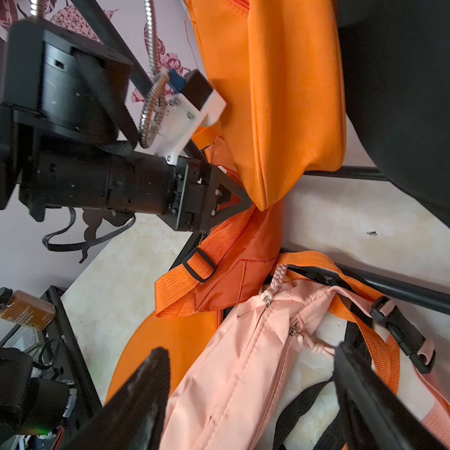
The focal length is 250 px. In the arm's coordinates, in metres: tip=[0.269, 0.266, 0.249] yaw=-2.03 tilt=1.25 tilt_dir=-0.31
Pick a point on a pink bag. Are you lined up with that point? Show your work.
Pink bag: pixel (243, 374)
Where the gripper would land, going straight down: (349, 431)
Gap right in the image ≈ -0.080 m
Gap up in the image ≈ 0.038 m
Image right, in the arm's axes = (cos(yaw), sin(yaw)) = (cos(-2.03), sin(-2.03)) = (-0.443, -0.896)
Image up, in the arm's axes = (-sin(yaw), cos(yaw)) = (0.896, -0.443)
Move = gap right × image right + gap up × image up = -0.080 × (-0.443, -0.896) + 0.038 × (0.896, -0.443) = (0.069, 0.055) m
Goal = tip + move = (0.269, 0.266) + (0.069, 0.055) = (0.338, 0.321) m
Length of the move = √(0.069² + 0.055²) = 0.088 m
Lined up (within 0.02 m)? 0.088 ≥ 0.02, so no
